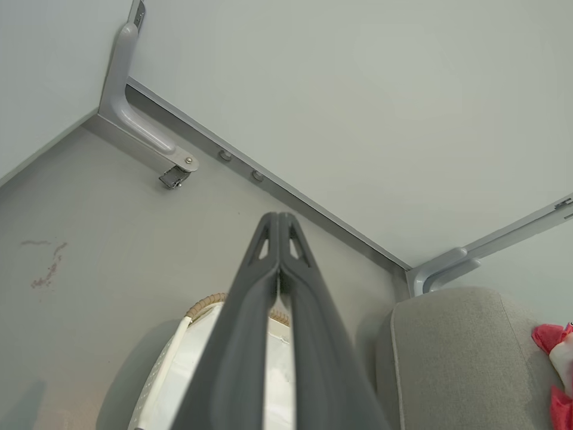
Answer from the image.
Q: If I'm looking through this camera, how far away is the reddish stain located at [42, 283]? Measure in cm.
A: 39.5 cm
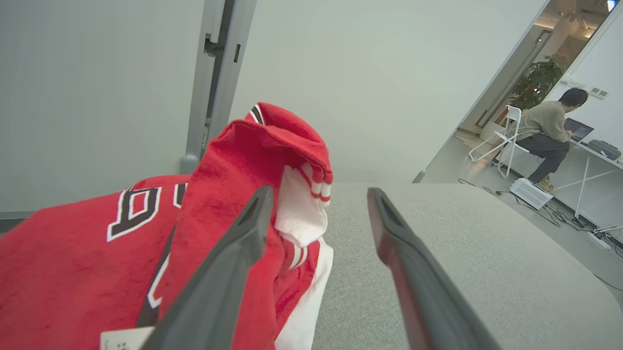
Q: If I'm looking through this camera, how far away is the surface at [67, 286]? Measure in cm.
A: 12.5 cm
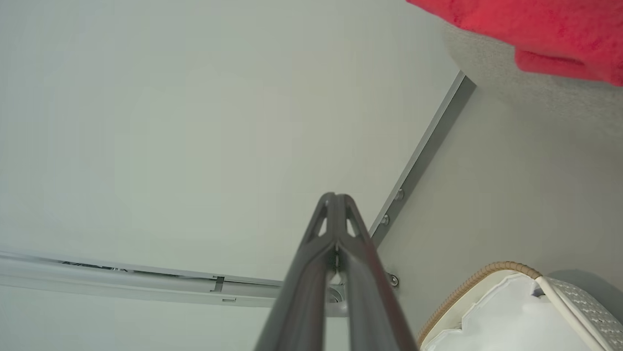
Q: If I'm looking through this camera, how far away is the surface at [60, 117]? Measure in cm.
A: 56.4 cm
